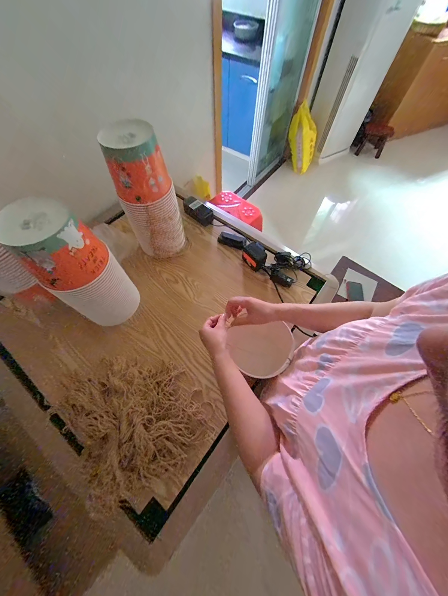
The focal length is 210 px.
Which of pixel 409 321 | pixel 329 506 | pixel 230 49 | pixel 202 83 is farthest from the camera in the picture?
pixel 230 49

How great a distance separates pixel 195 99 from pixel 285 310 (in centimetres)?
124.8

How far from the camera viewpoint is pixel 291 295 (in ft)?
2.355

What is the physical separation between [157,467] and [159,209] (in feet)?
2.117

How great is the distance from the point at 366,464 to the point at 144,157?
0.649 metres

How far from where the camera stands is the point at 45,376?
580 mm

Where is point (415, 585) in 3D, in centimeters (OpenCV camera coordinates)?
(12.4, 18.6, 13.8)

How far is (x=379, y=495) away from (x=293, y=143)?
246.2cm

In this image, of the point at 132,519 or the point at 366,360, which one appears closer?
the point at 366,360

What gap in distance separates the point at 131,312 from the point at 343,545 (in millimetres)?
652

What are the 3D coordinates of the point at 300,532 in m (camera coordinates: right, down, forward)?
(0.078, 0.239, 0.216)

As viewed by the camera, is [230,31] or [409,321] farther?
[230,31]

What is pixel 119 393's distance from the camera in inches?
20.58

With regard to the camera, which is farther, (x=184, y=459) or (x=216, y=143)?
(x=216, y=143)

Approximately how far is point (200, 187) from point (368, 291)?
41.82 inches

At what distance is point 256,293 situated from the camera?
0.720 m

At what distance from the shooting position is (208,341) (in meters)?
0.473

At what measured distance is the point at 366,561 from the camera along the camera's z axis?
0.159 meters

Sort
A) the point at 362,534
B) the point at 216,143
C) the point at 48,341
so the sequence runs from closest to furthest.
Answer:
the point at 362,534 < the point at 48,341 < the point at 216,143

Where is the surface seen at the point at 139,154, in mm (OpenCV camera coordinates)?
(-193, -329, 487)

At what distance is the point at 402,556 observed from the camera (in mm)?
150

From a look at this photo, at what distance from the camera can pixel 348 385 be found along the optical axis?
276mm

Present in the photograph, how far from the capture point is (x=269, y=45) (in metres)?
1.443
